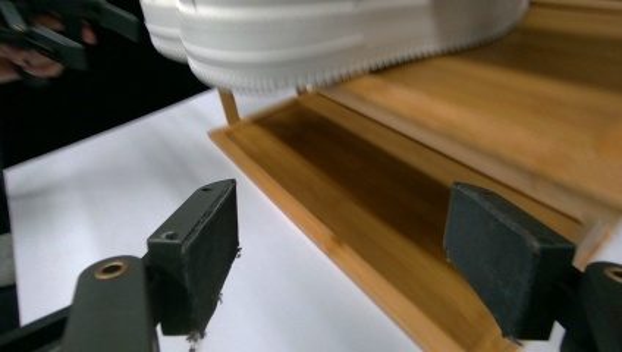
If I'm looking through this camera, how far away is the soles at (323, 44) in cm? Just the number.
17.9
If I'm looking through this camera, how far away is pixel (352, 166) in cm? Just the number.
40.8
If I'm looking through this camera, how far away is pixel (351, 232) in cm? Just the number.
32.9
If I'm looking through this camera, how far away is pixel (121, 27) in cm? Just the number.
34.2
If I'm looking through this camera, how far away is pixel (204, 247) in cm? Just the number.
7.4
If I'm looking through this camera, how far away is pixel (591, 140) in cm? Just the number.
12.2
